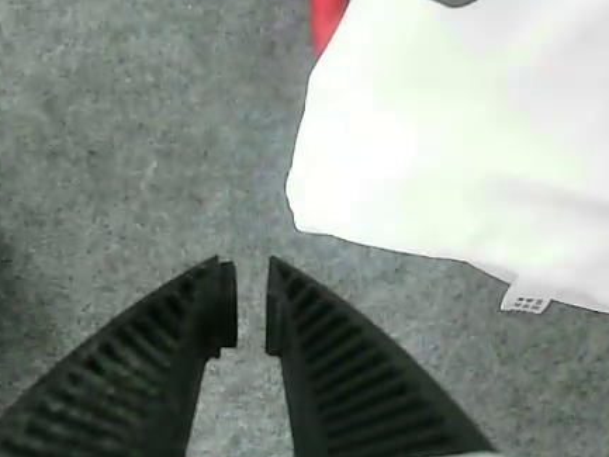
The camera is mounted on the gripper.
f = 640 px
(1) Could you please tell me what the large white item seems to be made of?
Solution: Fabric, it seems
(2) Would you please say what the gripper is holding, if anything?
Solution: Nothing; its jaws are empty
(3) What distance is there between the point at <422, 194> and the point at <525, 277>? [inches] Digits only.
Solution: 2.1
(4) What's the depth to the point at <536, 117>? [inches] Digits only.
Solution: 6.8
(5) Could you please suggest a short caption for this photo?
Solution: Gripper near white item on grey surface
